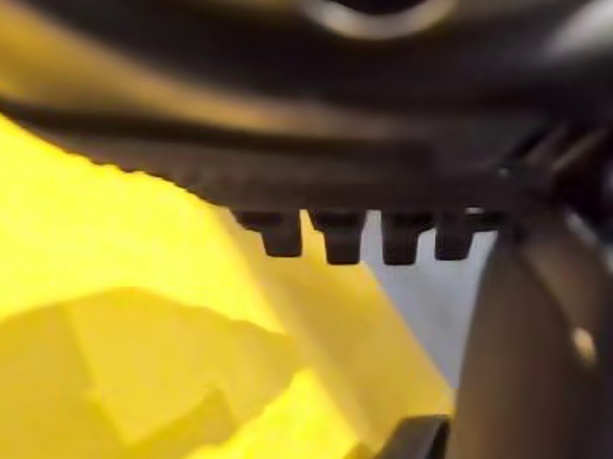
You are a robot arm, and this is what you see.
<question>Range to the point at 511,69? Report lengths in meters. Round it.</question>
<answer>0.05 meters</answer>
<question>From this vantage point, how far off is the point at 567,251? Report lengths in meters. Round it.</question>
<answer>0.05 meters</answer>
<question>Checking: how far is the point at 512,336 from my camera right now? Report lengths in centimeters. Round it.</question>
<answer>6 centimeters</answer>
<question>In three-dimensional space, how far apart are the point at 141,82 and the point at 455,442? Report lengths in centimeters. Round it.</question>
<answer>6 centimeters</answer>
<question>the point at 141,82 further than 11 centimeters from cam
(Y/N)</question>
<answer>N</answer>
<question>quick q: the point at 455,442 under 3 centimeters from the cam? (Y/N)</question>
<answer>N</answer>
